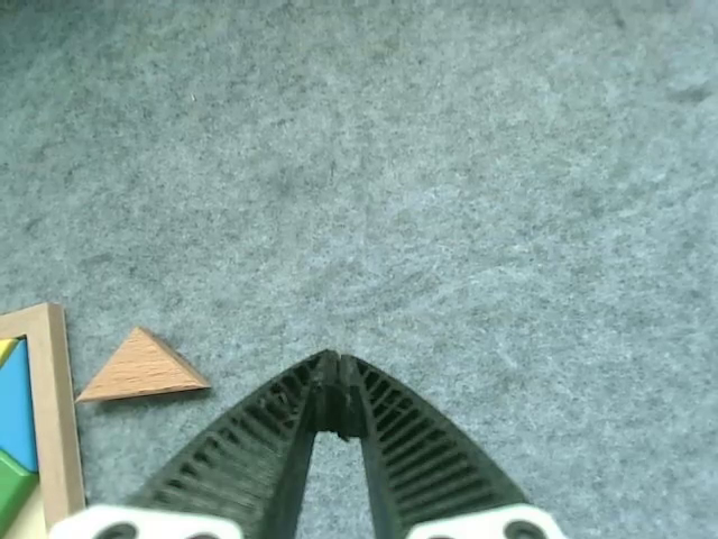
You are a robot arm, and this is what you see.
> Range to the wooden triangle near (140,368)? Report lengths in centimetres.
~17.9 centimetres.
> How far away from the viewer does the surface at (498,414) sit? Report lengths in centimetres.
~17.0 centimetres.
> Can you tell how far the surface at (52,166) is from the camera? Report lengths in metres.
~0.217 metres.
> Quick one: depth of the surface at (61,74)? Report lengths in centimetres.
~22.9 centimetres.
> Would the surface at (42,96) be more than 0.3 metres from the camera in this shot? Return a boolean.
False
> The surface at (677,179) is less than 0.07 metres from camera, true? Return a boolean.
False
